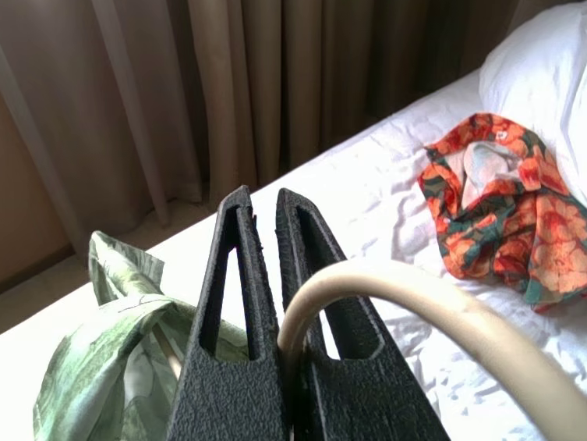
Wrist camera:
So which is further, the small orange-and-green floral garment at 508,207 or point 394,101?
point 394,101
What's the length of the vector from point 52,318 to the small orange-and-green floral garment at 508,207? Round it.
3ft
What's the camera's distance to point 394,102? Round it.
7ft
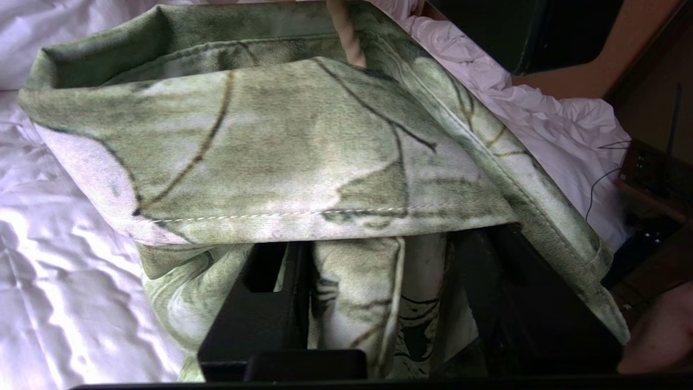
So which is further, point 659,200 or point 51,18?
point 659,200
What's the length of the vector from point 51,18 to point 560,141? Round it.
4ft
What's the camera's distance to point 560,141? Round it.
4ft
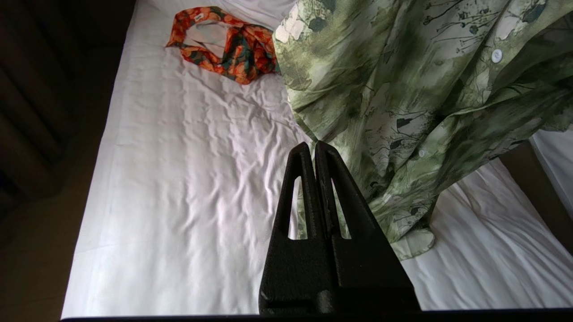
So which is further, the orange floral garment at 224,40 or point 316,57?
the orange floral garment at 224,40
What's the length of the vector from point 316,57 to the orange floral garment at 224,40? Round it.
3ft
What's the camera's distance to point 203,222? Round it.
2ft
